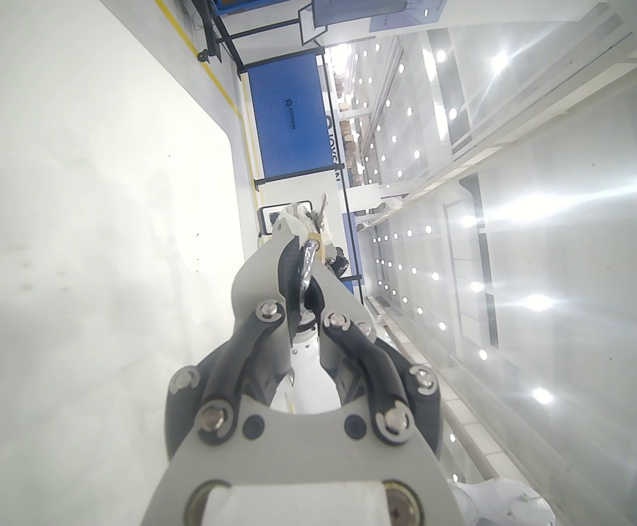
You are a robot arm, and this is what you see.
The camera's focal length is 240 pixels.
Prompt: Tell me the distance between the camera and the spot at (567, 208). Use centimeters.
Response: ~315 cm

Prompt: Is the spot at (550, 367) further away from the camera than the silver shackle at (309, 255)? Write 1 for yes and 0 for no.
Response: 1

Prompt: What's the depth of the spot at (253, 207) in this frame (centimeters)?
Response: ~283 cm

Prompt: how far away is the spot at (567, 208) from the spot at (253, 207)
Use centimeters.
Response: ~438 cm

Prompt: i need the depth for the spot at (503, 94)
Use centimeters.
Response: ~329 cm

